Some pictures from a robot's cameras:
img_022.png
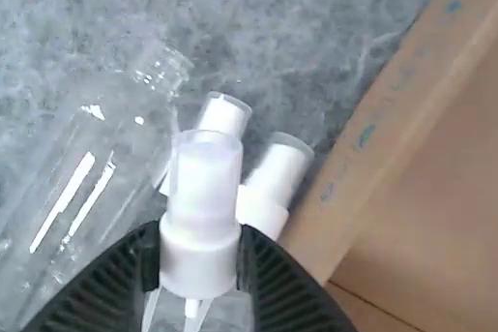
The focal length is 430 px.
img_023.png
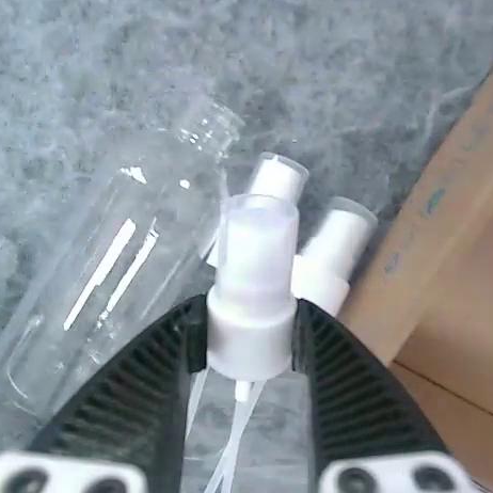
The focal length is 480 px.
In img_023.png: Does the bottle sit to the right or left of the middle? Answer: Left.
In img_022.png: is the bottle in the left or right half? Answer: Left.
